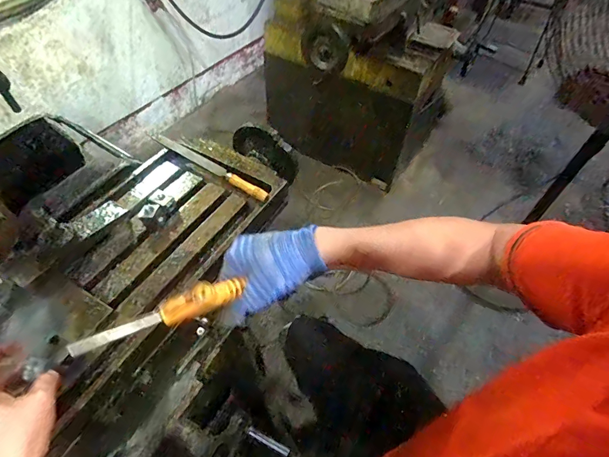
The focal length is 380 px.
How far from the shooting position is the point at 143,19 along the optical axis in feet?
5.583

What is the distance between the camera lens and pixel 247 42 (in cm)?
247.8

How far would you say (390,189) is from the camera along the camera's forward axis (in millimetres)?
2016

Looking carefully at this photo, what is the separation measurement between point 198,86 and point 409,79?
4.266ft

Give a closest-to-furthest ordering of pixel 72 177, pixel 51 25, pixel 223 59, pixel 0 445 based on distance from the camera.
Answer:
1. pixel 0 445
2. pixel 72 177
3. pixel 51 25
4. pixel 223 59

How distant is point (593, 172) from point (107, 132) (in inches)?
82.46

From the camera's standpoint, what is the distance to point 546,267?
33.6 cm

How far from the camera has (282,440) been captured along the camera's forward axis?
0.625 metres

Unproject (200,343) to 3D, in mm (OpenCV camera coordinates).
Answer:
(-174, 192, 629)

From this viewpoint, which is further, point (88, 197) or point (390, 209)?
point (390, 209)

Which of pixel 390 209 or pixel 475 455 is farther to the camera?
pixel 390 209

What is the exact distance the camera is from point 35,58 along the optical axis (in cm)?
144.3

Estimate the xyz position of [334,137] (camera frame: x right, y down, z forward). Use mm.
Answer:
(144, -439, 1824)

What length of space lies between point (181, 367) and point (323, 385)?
25.0 centimetres

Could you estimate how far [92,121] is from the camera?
70.46 inches

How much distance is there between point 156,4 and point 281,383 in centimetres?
164.4

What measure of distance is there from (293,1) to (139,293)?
1.429 meters

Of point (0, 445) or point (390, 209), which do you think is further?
point (390, 209)

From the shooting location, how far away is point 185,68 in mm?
2063

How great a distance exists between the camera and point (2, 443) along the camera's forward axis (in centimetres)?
29.6

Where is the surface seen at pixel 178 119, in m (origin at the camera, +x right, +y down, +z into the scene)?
(-0.725, -0.625, 2.175)

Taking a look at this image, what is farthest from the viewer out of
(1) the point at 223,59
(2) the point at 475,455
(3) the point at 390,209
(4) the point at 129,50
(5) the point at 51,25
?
(1) the point at 223,59

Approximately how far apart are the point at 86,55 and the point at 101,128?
0.356 m
